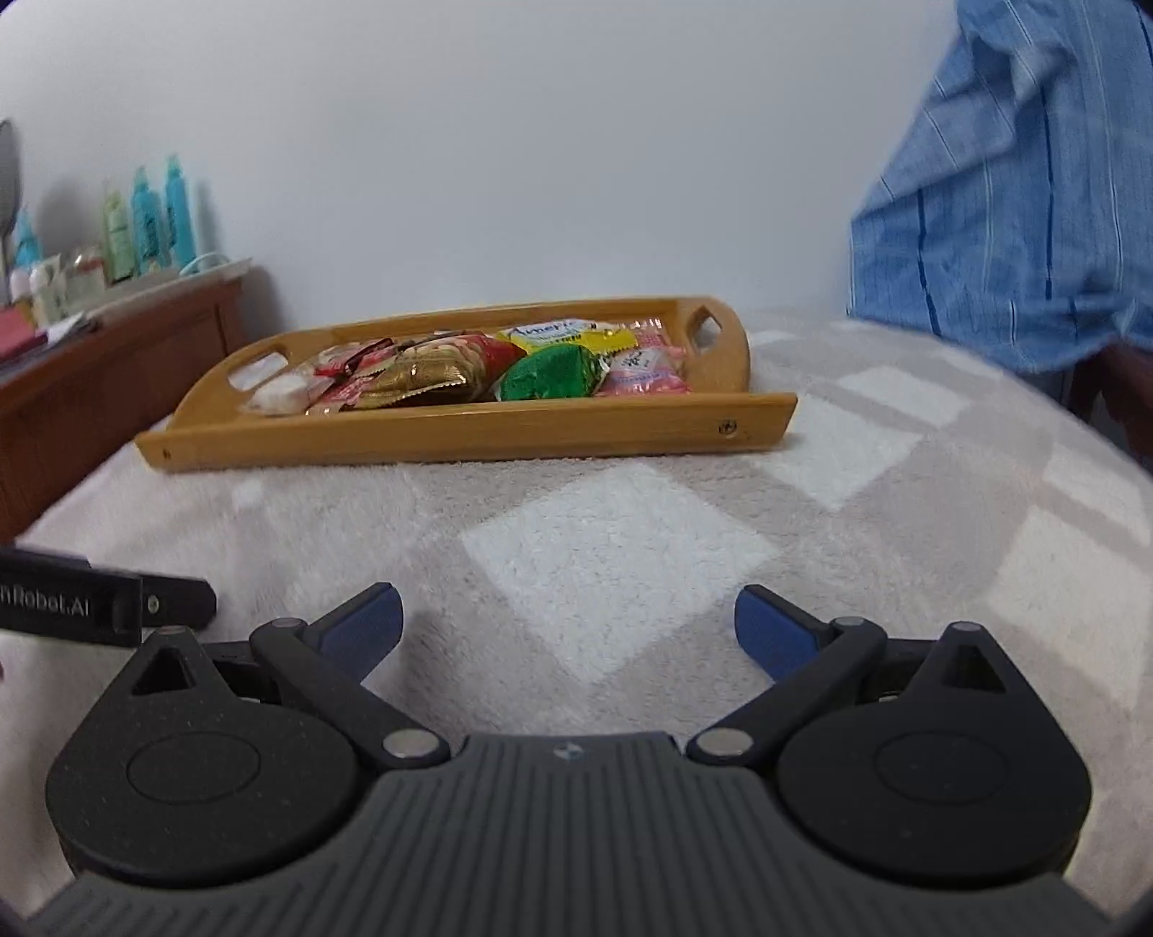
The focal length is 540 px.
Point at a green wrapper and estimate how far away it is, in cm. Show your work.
Position in the image: (558, 372)
Edge pixels: (505, 373), (604, 368)
Span in the image = √((604 - 505)² + (373 - 368)²) = 99 px
True span ≈ 4.8 cm
Distance = focal length × true span / span in the image = 540 × 4.8 / 99 = 26.2 cm
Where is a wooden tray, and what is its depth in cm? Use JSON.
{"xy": [718, 418], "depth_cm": 22.3}
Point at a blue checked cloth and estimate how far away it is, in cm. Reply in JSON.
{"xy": [1002, 236], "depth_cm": 47.4}
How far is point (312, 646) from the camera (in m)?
0.085
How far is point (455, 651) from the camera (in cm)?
15.1
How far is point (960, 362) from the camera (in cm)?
37.9
